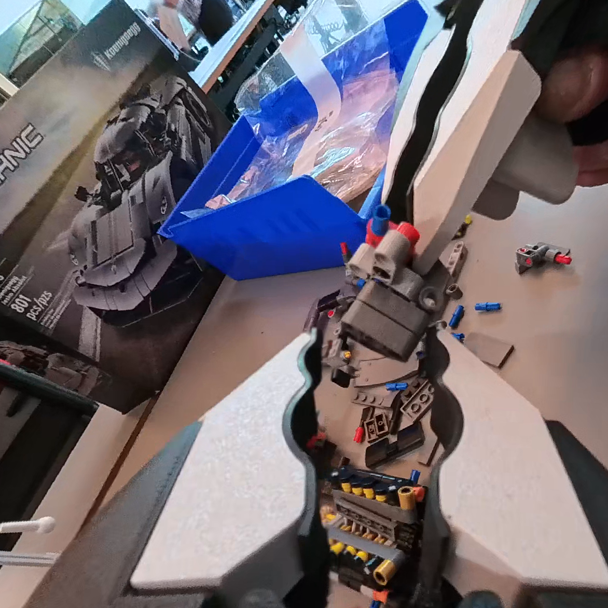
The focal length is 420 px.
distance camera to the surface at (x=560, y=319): 217 mm.
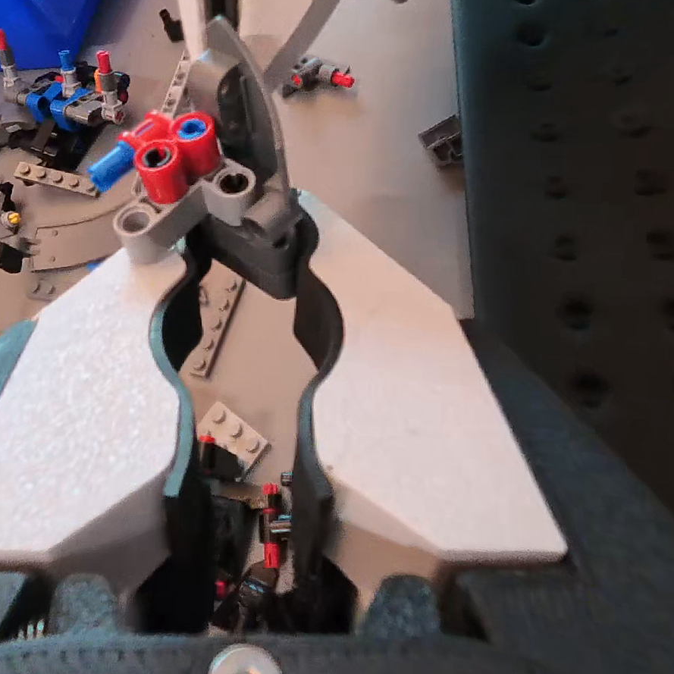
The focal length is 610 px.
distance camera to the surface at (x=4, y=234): 263 mm.
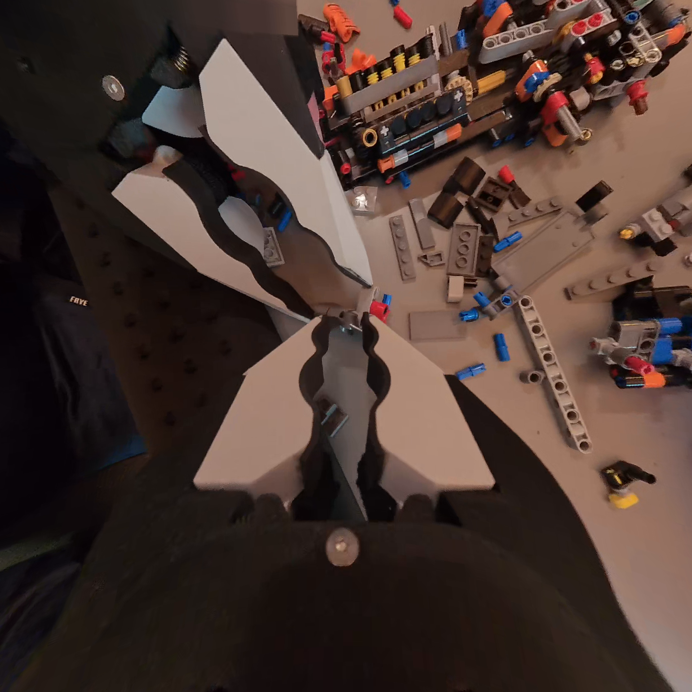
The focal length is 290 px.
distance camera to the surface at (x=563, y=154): 172 mm.
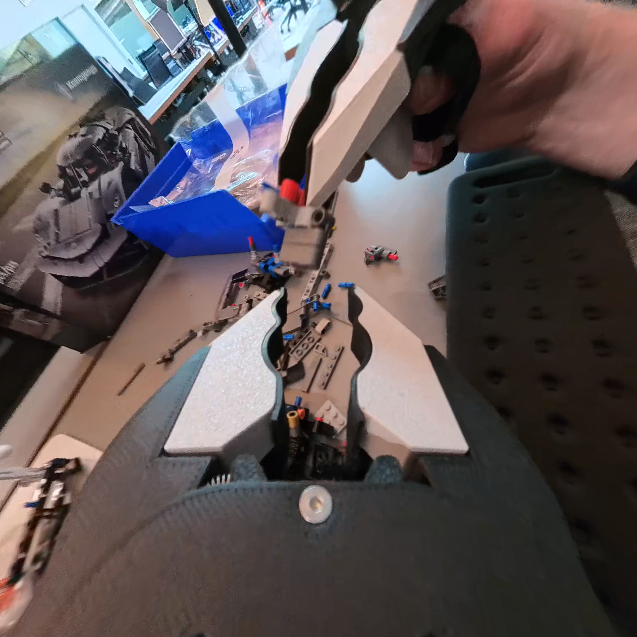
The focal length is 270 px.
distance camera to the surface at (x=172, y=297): 418 mm.
